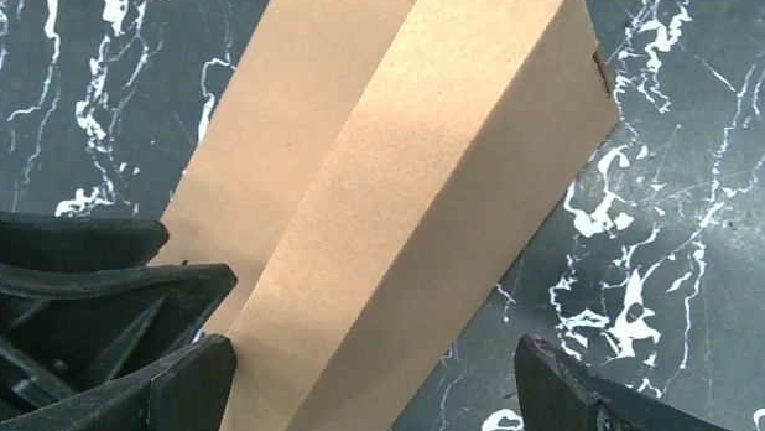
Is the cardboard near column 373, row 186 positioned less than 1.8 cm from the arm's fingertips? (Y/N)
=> N.
